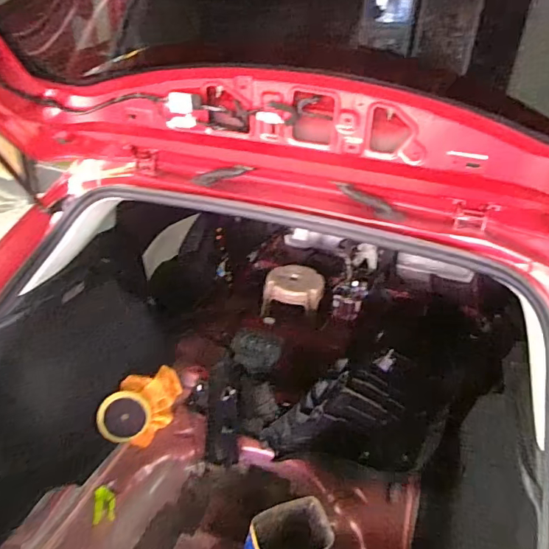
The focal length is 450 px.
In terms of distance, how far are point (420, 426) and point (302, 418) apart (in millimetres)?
402

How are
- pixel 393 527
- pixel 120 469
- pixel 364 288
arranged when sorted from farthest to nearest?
1. pixel 364 288
2. pixel 120 469
3. pixel 393 527

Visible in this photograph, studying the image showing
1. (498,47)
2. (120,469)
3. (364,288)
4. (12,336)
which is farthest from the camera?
(364,288)

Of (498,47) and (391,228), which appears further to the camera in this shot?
(391,228)

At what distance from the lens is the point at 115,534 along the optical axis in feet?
4.060

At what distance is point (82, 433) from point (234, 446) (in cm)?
44.9

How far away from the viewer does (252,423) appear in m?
1.448

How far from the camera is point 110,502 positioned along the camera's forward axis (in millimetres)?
1285

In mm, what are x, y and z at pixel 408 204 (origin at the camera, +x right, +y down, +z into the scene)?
(267, -139, 898)

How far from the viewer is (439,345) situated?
220.9 centimetres

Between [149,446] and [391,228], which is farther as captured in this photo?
[149,446]

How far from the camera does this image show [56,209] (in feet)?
3.638

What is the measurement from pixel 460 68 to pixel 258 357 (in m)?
1.532

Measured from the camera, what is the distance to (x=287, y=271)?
2.671 m

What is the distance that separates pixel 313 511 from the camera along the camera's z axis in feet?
3.510

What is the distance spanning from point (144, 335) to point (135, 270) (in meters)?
0.304

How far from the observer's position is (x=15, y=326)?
106.9 cm

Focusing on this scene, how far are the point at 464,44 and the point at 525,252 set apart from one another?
38.4 cm

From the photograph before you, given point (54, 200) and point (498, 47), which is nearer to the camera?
point (498, 47)

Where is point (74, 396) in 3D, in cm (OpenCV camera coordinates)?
(-57.6, 34.9, 130.4)

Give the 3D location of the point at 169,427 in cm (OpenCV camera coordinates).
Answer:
(-33.7, 48.8, 145.2)

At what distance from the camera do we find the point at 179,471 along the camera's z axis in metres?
1.376

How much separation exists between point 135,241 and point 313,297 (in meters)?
1.111
